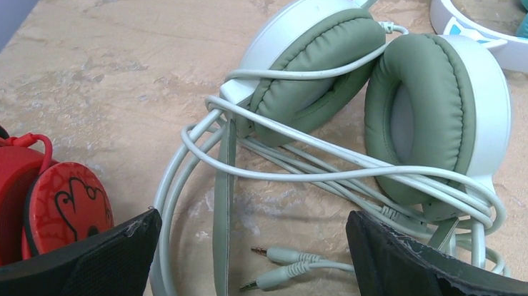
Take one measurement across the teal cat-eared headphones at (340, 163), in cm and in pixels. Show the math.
True size ≈ 17.7 cm
Edges: (168, 163), (500, 163)
Apparent size = 500 - 168 = 332 px
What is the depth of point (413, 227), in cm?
20.2
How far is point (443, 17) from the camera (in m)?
0.294
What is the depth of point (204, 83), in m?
0.259
